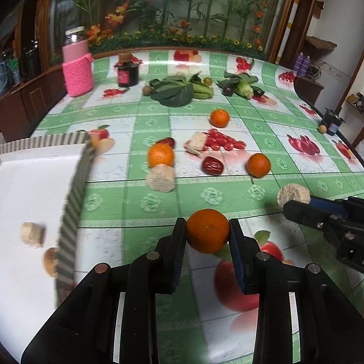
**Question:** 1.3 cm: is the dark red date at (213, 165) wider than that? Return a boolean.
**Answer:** True

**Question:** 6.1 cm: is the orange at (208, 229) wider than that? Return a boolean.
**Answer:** False

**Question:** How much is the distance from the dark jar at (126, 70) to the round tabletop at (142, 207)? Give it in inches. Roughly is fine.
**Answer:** 14 in.

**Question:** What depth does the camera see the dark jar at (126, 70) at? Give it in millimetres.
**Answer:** 316 mm.

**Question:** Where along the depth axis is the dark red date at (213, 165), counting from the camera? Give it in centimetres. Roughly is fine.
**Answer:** 20 cm.

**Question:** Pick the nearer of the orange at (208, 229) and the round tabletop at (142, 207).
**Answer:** The orange.

